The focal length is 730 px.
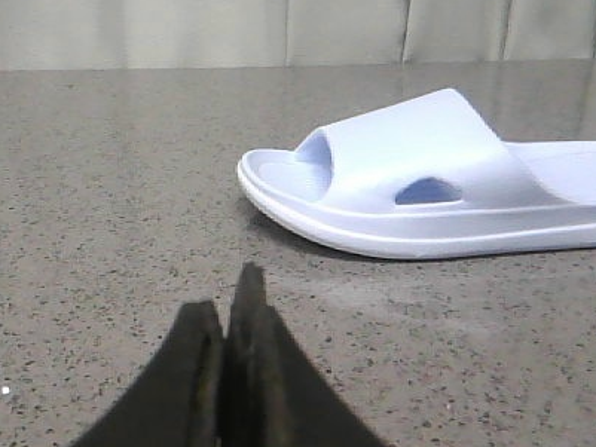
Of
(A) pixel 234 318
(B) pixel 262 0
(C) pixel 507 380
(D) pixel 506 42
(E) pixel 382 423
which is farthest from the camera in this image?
(D) pixel 506 42

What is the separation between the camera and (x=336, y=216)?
34.7cm

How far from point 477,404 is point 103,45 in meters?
0.573

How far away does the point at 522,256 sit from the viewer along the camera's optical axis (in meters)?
0.359

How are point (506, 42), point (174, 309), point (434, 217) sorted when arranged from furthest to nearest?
point (506, 42) → point (434, 217) → point (174, 309)

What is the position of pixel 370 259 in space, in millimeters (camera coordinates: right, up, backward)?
(34, -17, -353)

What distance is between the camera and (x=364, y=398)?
0.258 m

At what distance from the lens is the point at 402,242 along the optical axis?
345mm

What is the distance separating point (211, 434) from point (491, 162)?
278 millimetres

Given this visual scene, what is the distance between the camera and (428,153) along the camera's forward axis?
0.353 meters

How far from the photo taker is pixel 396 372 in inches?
10.74

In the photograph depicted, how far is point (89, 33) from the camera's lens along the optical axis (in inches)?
27.72

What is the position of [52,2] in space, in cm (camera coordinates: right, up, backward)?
(-23.8, 21.5, -68.6)

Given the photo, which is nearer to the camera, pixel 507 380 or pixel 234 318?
pixel 234 318

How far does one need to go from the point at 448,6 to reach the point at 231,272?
0.489 metres

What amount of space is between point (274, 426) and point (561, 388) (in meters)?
0.209

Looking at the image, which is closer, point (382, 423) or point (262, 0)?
point (382, 423)

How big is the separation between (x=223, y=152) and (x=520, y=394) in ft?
0.940

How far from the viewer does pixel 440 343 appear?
0.289 metres

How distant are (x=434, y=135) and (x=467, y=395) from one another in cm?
14.2

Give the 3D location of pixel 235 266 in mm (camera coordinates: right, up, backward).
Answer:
(-29, -20, -343)

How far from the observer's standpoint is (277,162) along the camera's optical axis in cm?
40.6

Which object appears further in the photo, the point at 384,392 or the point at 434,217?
the point at 434,217
